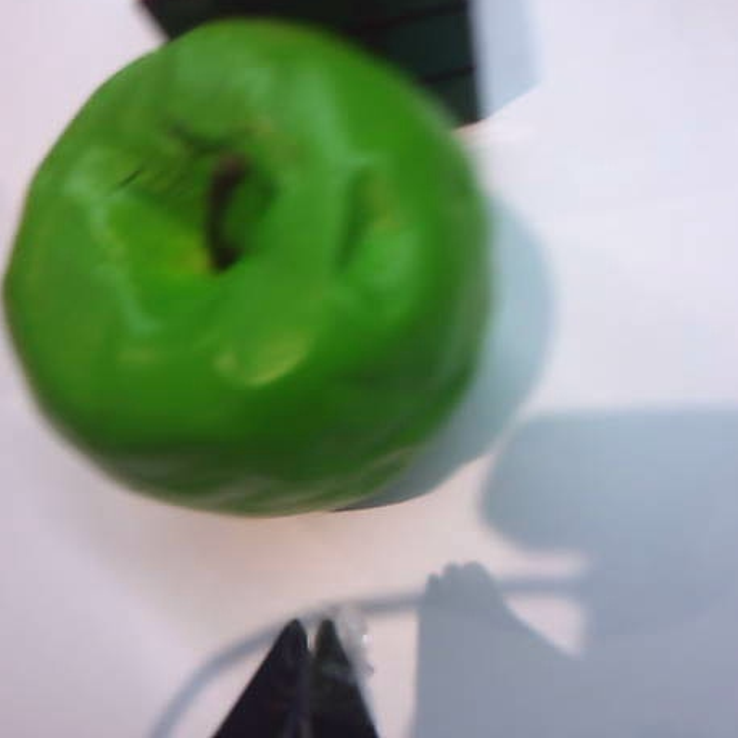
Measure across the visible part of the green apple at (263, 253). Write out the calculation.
Real size ~ 7.4 cm
Opposite edges: (193, 508), (325, 32)
Size in the image = sqrt((325 - 193)**2 + (508 - 32)**2) = 494 px
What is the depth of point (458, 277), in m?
0.102
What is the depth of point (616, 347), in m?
0.152
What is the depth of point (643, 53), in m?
0.164
